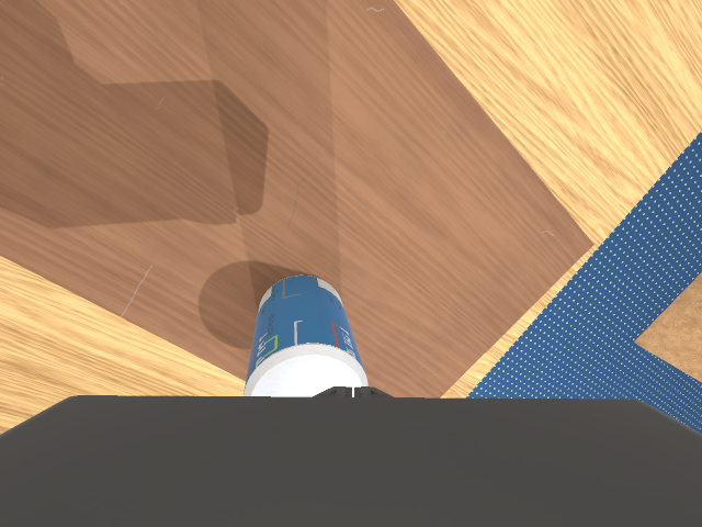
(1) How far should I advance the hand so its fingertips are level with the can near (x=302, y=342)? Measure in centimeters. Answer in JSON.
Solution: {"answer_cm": 6.4}
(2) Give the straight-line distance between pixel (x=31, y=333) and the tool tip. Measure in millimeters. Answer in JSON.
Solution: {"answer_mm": 288}
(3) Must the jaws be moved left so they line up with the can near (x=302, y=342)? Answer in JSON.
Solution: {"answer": true}
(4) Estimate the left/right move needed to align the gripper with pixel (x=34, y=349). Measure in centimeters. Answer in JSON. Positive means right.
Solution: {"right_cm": -25.6}
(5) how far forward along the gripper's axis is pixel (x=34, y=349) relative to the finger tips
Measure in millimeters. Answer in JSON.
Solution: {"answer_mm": 139}
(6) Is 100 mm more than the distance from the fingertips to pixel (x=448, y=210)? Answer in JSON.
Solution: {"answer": false}
